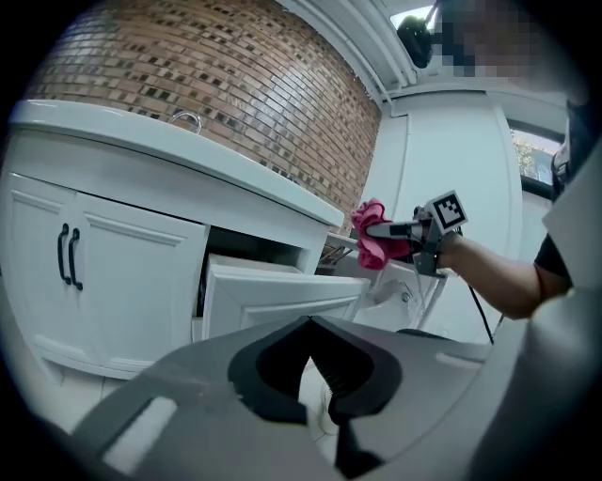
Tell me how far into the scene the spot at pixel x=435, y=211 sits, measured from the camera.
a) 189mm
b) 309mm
a) 189mm
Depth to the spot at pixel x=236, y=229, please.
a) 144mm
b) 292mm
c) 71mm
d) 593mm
b) 292mm
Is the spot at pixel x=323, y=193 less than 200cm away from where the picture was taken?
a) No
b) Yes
b) Yes
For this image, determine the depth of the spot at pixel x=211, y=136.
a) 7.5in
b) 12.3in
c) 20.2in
c) 20.2in
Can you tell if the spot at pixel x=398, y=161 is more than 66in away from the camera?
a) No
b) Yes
a) No
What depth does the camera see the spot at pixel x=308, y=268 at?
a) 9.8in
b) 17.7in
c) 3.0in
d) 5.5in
b) 17.7in
